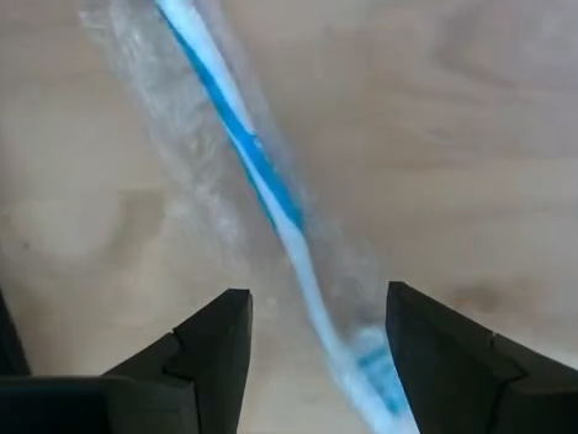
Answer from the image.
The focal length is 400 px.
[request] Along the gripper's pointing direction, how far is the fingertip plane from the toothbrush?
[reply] The toothbrush is 16 mm ahead.
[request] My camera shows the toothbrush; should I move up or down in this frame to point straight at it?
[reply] The gripper should go down.
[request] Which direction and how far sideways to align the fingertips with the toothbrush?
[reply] From here, 18 mm to the right.
